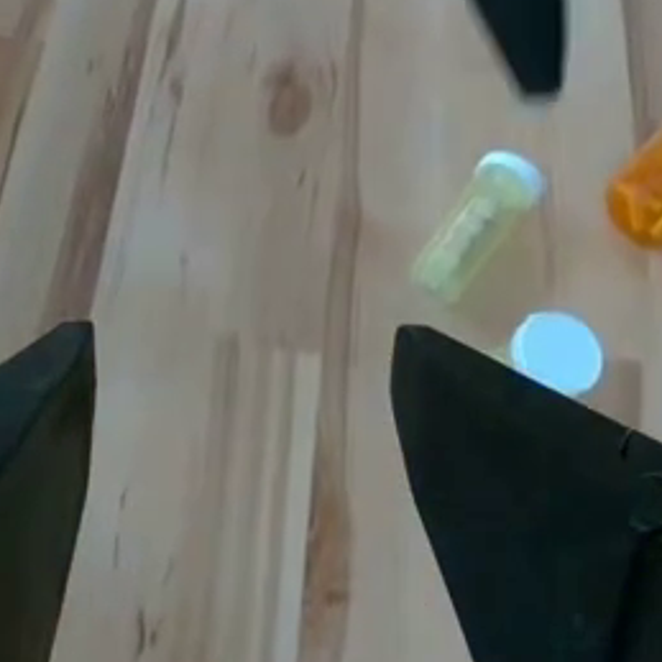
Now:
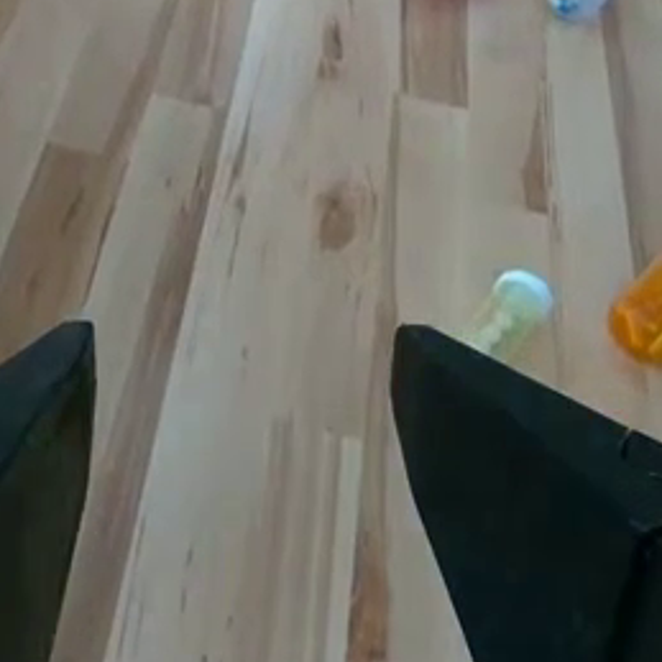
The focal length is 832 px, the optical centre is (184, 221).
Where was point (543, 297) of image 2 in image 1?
[531, 182]
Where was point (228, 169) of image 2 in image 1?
[162, 48]
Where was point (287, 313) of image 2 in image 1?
[232, 212]
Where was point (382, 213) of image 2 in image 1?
[343, 88]
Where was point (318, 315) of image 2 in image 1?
[268, 213]
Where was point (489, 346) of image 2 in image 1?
[467, 238]
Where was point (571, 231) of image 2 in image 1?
[563, 97]
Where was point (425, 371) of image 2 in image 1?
on the gripper
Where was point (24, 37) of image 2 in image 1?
out of view
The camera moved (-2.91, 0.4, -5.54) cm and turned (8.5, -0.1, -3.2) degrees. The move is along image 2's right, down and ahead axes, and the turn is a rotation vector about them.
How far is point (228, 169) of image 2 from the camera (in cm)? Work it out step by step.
In image 1: (162, 48)
Lens distortion: small
Without the rotation = (162, 48) rotated by (-8.5, 0.1, 3.2) degrees = (170, 173)
Disparity in x = 170 − 228 = -58 px
Pixels from centre = 170 − 184 = -14 px
Depth = (focal length × move right − pixels from centre × move ahead) ÷ disparity = (832 × (-2.91) − (-14) × (-5.54)) ÷ (-58) = (-2421.12 − 77.56) ÷ (-58) = -2498.68 ÷ (-58) = 43.1 cm
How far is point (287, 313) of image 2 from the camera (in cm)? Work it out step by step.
In image 1: (232, 212)
Lens distortion: small
Without the rotation = (232, 212) rotated by (-8.5, 0.1, 3.2) degrees = (231, 339)
Disparity in x = 231 − 287 = -56 px
Pixels from centre = 231 − 184 = 47 px
Depth = (focal length × move right − pixels from centre × move ahead) ÷ disparity = (832 × (-2.91) − 47 × (-5.54)) ÷ (-56) = (-2421.12 − (-260.38)) ÷ (-56) = -2160.74 ÷ (-56) = 38.6 cm
